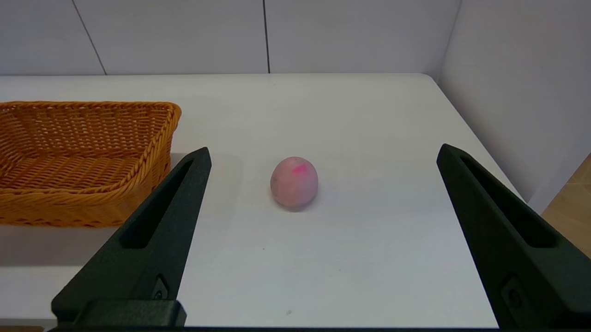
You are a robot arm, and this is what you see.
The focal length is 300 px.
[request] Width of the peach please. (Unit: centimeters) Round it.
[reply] 6
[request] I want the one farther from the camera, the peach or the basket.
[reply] basket
